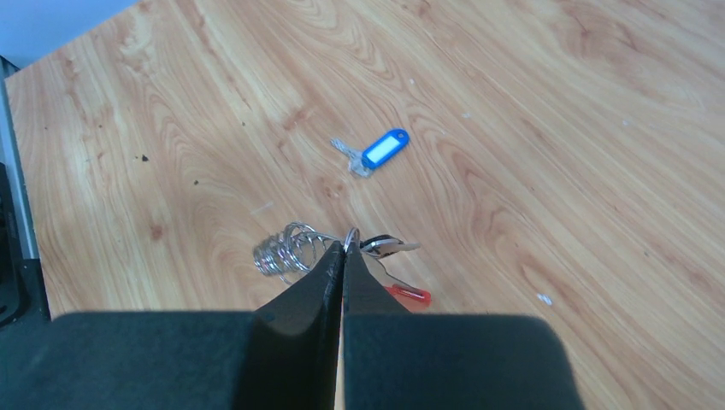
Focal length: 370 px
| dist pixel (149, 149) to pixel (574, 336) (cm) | 42 |
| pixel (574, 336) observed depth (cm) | 24 |
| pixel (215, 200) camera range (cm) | 34 |
